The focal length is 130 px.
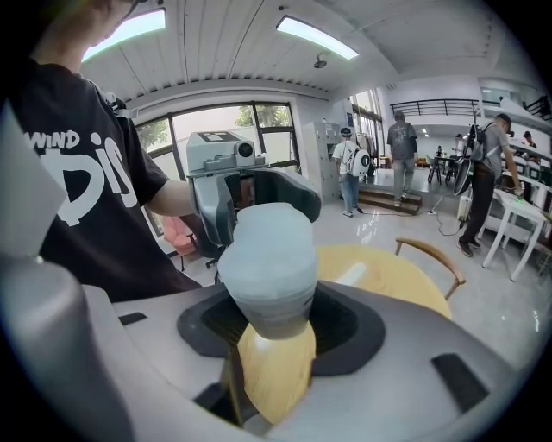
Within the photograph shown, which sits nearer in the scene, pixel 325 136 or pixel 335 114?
pixel 325 136

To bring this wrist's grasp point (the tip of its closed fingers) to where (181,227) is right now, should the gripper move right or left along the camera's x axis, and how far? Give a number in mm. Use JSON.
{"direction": "left", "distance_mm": 1507}

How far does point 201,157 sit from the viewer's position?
4.90 inches

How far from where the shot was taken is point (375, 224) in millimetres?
1851

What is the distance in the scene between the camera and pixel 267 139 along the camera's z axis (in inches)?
106.79

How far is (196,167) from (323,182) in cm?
300.0

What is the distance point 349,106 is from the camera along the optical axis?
124.38 inches

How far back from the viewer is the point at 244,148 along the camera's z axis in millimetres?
139

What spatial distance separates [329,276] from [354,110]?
559.1cm

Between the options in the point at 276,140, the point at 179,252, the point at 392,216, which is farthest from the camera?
the point at 276,140

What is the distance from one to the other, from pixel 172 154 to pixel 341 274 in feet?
10.026

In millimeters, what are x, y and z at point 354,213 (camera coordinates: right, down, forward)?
(1443, -60, 2335)

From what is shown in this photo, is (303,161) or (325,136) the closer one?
(325,136)

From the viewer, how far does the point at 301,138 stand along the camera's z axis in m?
2.785

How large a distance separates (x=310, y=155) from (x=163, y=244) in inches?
144.45

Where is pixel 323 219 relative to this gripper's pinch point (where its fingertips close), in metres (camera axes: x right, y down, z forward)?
(0.815, 0.002, 2.266)

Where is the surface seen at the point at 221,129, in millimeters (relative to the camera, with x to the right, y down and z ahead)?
(-1184, -1749, 2200)

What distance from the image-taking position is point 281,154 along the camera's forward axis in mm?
3009

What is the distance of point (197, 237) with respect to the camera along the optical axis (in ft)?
3.710

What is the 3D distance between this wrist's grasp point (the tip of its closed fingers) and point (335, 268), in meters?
0.385

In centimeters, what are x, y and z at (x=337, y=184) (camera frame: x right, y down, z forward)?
(143.4, -80.8, 303.0)

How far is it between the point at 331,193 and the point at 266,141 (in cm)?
198.3

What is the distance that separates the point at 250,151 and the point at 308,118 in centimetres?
351.0

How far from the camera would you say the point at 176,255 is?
2.125m

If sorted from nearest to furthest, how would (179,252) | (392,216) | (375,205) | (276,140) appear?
1. (179,252)
2. (392,216)
3. (375,205)
4. (276,140)

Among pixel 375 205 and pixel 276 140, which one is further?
pixel 276 140

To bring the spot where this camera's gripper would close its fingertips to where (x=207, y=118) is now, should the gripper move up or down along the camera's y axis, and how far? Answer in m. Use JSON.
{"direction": "up", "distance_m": 1.994}
